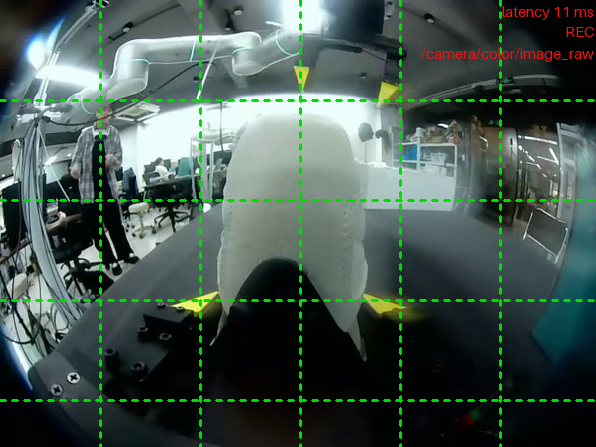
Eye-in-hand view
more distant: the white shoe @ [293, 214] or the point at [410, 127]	point at [410, 127]
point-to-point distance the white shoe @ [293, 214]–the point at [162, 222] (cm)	361
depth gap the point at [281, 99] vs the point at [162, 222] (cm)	107
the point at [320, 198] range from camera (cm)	7
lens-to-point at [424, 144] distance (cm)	305
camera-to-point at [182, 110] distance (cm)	359
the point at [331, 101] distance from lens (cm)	408
